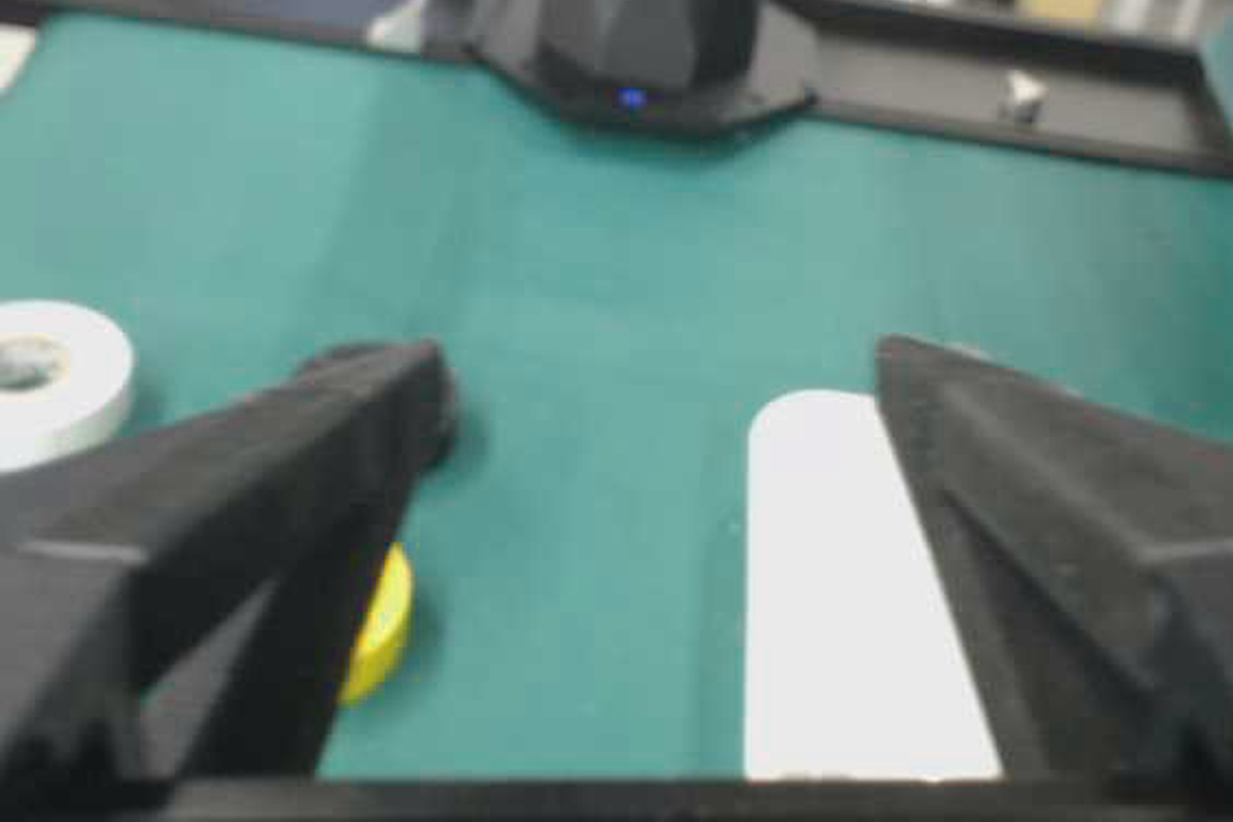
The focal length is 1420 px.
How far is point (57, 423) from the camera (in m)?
0.497
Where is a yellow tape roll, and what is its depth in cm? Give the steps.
Location: (385, 635)
Endpoints: (362, 697), (408, 567)
Span in the image = √((408 − 362)² + (697 − 567)²) = 138 px
Physical span ≈ 4.2 cm
Distance from the camera = focal length × physical span ÷ span in the image = 1420 × 4.2 ÷ 138 = 43.2 cm
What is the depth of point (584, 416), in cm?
57.3
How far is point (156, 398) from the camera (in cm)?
54.0
